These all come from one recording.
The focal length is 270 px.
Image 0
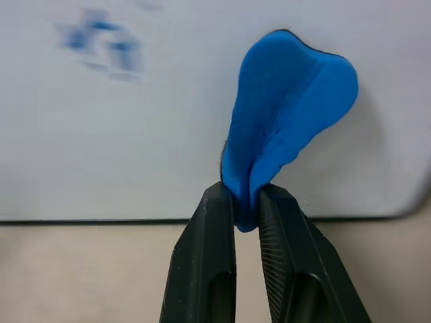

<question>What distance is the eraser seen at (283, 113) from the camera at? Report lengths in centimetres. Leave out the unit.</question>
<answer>8.8</answer>
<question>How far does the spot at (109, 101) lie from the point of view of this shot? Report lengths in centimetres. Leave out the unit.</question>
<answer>10.3</answer>
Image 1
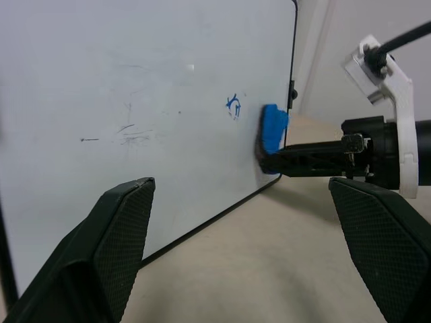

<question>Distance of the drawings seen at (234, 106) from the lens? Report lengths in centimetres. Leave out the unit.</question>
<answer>21.3</answer>
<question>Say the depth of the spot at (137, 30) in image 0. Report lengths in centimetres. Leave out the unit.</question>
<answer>8.5</answer>
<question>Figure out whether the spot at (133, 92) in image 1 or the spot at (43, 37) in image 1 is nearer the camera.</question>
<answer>spot at (43, 37) in image 1</answer>
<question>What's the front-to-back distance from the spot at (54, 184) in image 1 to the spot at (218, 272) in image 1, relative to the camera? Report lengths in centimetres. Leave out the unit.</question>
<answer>6.2</answer>
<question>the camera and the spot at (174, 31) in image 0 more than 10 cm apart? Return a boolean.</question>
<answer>false</answer>
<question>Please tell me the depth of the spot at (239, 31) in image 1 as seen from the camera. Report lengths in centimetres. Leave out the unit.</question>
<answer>19.9</answer>
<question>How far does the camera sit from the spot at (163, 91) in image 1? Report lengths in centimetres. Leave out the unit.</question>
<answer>15.2</answer>
